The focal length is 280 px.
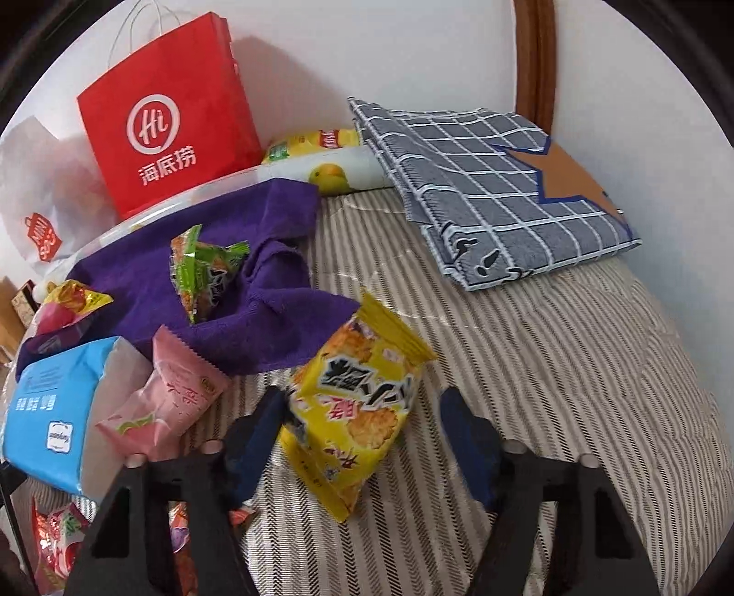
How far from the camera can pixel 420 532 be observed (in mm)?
91

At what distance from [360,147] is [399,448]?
309 mm

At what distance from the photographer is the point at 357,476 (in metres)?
0.097

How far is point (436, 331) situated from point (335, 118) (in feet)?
1.272

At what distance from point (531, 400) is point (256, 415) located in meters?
0.130

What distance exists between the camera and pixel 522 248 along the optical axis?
16.6cm

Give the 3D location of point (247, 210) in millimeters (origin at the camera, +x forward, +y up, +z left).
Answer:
(267, 114, 121)

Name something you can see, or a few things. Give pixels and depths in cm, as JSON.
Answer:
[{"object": "yellow cracker packet", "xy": [356, 411], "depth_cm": 10.1}]

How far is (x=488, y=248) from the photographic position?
165 mm

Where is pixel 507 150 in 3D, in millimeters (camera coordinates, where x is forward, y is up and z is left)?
(267, 205, -177)

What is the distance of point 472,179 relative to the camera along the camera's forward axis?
0.225 meters

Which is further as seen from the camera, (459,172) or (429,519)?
(459,172)

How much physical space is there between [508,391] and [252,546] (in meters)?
0.146

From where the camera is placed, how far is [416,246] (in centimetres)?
22.3

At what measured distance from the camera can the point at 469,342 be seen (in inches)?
6.03

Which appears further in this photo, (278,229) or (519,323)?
(278,229)

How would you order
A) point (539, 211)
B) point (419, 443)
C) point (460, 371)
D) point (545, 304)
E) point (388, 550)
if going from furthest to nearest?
point (539, 211) → point (545, 304) → point (460, 371) → point (419, 443) → point (388, 550)

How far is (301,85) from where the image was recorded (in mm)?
309
